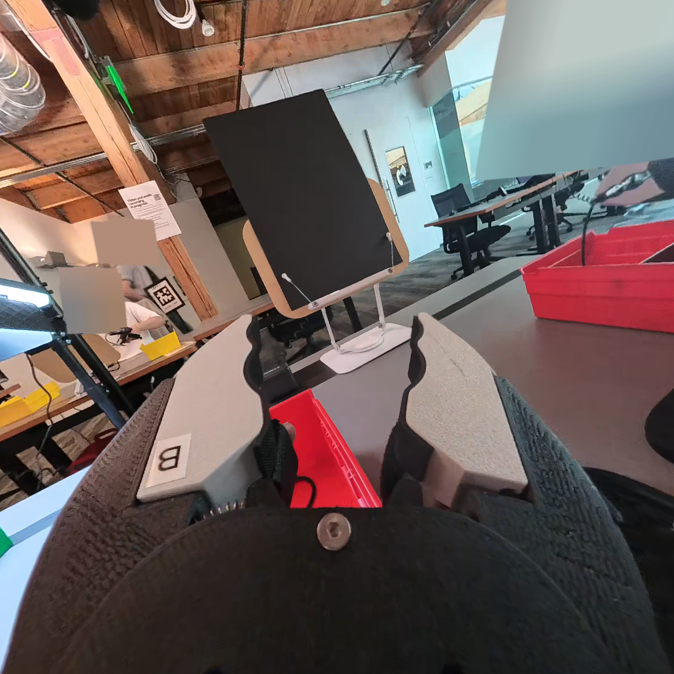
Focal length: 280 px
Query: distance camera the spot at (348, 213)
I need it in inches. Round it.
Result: 25 inches from the camera.
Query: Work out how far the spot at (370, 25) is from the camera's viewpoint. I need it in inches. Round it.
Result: Approximately 154 inches.
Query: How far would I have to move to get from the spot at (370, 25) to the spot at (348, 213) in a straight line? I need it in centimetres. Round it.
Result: They're about 522 centimetres apart.
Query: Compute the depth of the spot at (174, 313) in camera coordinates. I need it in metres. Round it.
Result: Looks like 2.84 metres.
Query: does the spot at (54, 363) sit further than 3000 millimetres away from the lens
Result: No
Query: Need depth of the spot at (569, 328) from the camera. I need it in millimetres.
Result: 471 millimetres or so.
